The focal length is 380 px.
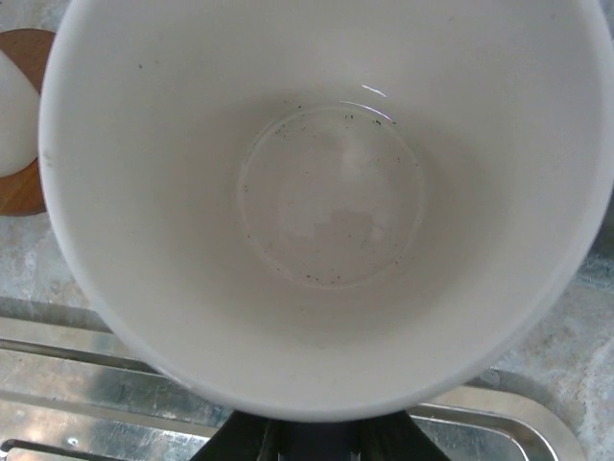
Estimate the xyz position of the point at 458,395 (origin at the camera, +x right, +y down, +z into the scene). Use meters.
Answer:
(0.068, 0.075, 0.171)

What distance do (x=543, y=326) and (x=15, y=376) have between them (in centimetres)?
27.4

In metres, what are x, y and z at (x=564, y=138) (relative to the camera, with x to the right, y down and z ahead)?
(0.041, -0.015, 0.060)

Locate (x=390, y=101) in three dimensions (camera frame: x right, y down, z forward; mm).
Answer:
(26, -43, 124)

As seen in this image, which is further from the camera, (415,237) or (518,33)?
(415,237)

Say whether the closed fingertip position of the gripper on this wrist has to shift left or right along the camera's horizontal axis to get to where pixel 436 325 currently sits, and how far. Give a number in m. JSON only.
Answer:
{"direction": "right", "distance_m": 0.021}

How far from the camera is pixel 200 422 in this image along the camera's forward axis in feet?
0.617

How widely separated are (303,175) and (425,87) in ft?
0.185

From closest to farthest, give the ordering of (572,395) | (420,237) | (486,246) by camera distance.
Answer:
1. (486,246)
2. (420,237)
3. (572,395)

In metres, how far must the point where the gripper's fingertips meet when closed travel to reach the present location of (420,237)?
0.059

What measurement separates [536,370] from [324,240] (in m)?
0.124

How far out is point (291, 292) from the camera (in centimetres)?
12.4

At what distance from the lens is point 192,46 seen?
80 millimetres

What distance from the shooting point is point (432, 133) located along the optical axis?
114mm

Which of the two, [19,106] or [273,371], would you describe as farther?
[19,106]

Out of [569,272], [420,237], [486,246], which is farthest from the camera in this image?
[420,237]

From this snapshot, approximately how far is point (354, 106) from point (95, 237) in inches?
4.06

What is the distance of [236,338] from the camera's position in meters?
0.070

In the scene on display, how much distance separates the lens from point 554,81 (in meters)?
0.062

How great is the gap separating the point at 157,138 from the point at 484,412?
17.3cm

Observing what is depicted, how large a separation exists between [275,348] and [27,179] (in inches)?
8.11

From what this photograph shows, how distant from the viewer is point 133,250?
0.226ft

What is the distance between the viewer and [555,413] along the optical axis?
0.173 m

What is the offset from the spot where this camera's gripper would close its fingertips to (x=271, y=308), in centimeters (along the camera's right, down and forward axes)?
(-1.2, -1.4, 0.3)

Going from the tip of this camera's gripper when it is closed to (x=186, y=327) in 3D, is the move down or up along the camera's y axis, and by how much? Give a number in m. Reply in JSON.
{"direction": "up", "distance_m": 0.018}

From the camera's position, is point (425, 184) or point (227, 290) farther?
point (425, 184)

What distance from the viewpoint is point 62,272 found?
207mm
